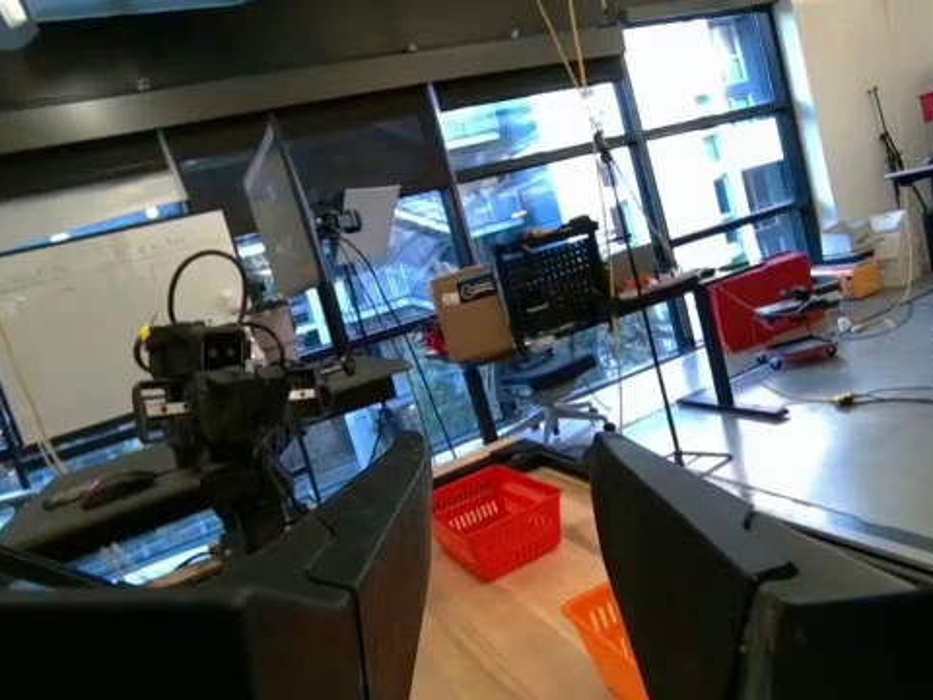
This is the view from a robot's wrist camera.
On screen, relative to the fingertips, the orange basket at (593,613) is lower.
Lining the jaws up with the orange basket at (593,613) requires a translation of 7.8 cm to the right and 26.0 cm down.
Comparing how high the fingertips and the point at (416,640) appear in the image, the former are higher.
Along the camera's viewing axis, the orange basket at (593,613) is 42.3 cm out.
